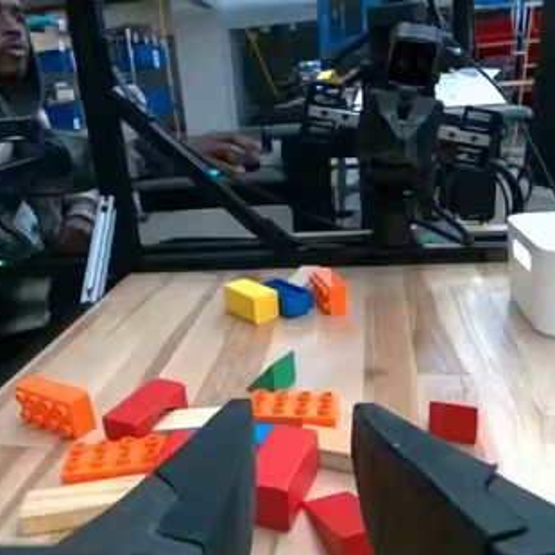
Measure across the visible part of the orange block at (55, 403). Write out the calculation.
Physical size ≈ 3.7 cm
Edges: (48, 428), (62, 384)
Size in pixels = √((62 − 48)² + (428 − 384)²) = 46 px
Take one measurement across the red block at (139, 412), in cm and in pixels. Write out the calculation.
Physical size ≈ 6.5 cm
Edges: (108, 436), (181, 383)
Size in pixels = √((181 − 108)² + (436 − 383)²) = 90 px
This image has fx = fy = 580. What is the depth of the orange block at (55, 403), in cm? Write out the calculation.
Distance from the camera = focal length × physical size / size in pixels = 580 × 3.7 / 46 = 46.7 cm
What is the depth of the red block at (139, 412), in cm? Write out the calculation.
Distance from the camera = focal length × physical size / size in pixels = 580 × 6.5 / 90 = 41.9 cm
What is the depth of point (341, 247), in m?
0.757
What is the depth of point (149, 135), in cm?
73.7
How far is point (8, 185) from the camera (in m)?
0.825
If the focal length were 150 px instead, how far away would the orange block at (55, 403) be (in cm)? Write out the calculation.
Distance from the camera = focal length × physical size / size in pixels = 150 × 3.7 / 46 = 12.1 cm
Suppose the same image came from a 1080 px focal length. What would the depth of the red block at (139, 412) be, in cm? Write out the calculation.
Distance from the camera = focal length × physical size / size in pixels = 1080 × 6.5 / 90 = 78.0 cm
